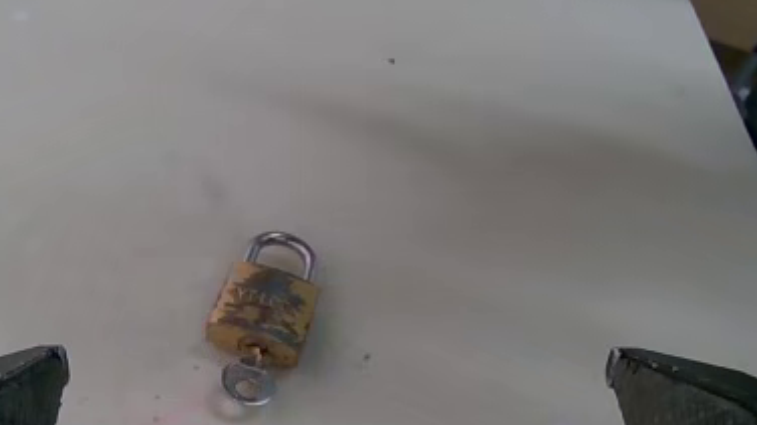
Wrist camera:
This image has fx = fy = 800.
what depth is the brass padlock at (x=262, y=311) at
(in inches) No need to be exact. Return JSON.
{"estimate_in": 7}
